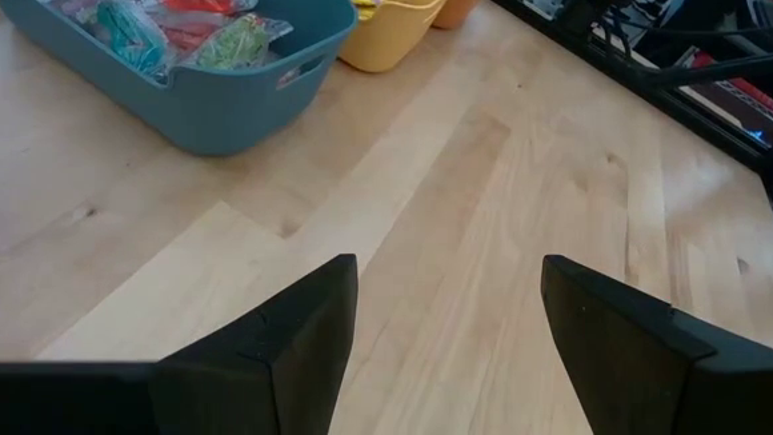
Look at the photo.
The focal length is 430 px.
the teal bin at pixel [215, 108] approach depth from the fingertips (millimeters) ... 135
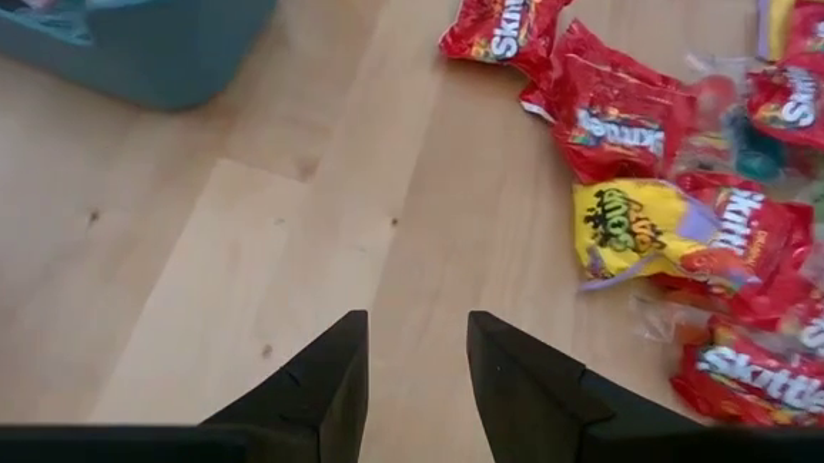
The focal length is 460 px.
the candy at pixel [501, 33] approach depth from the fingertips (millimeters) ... 189
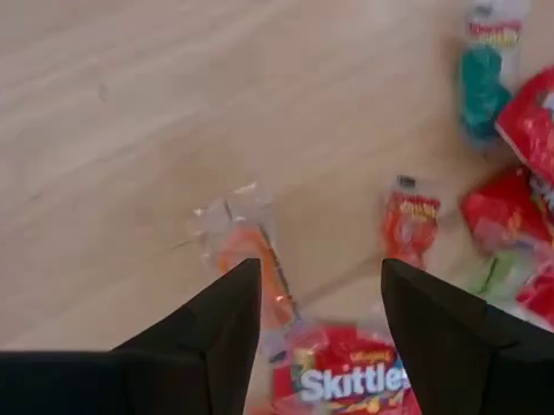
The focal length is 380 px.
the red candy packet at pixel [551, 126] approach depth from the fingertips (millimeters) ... 78
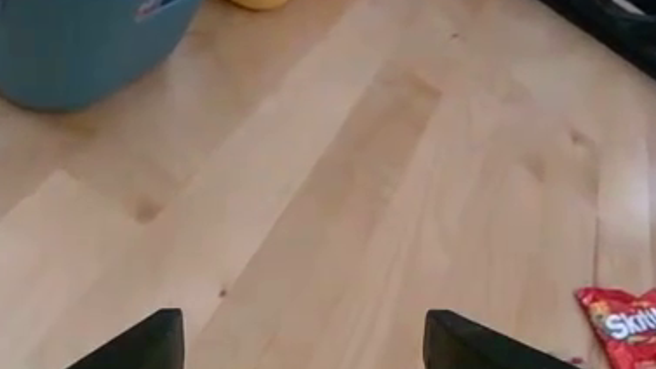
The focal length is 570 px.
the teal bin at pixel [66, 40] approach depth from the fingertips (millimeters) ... 139
